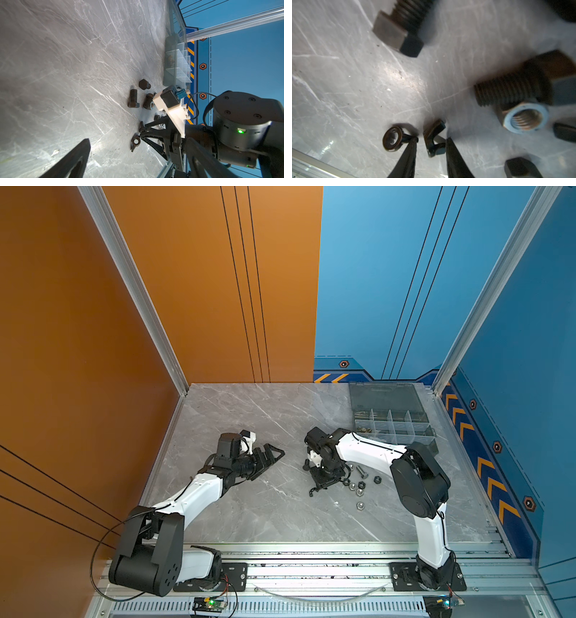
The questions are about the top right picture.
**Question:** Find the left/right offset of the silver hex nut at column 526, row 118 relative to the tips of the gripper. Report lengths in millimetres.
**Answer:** 62mm to the right

